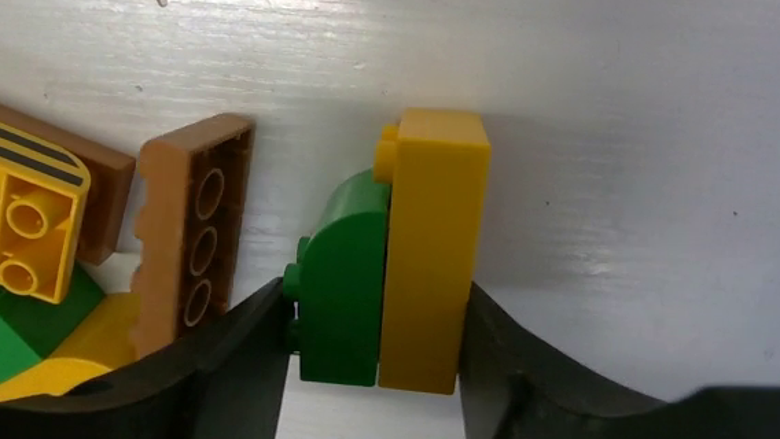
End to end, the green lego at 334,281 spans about 2 inches.
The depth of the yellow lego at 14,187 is 5 inches.
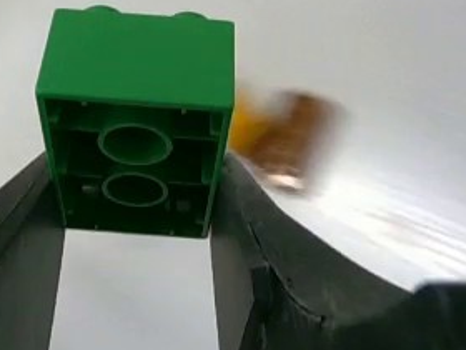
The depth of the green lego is 4 inches.
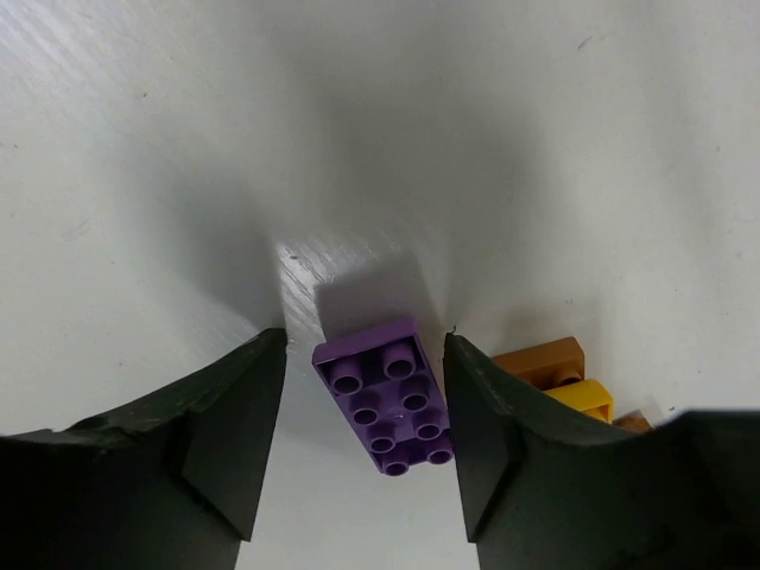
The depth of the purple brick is 5 inches.
